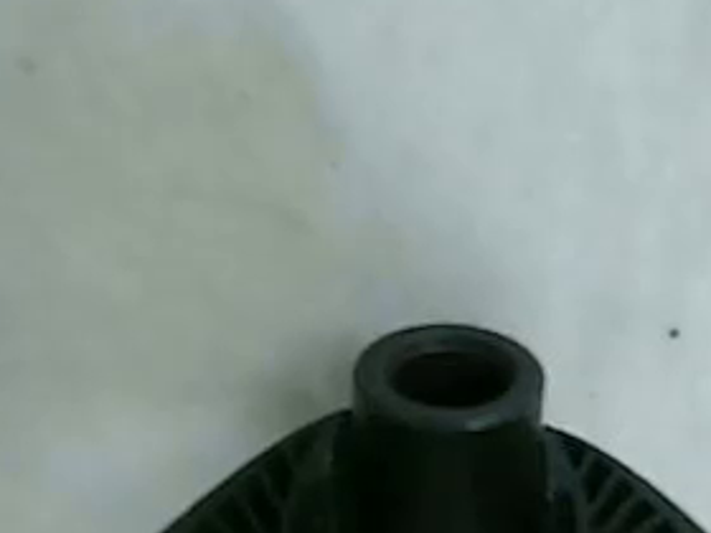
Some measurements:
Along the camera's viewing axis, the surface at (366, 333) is 5.5 in out.
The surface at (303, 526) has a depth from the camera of 4.5 in.
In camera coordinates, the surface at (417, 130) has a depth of 5.4 in.
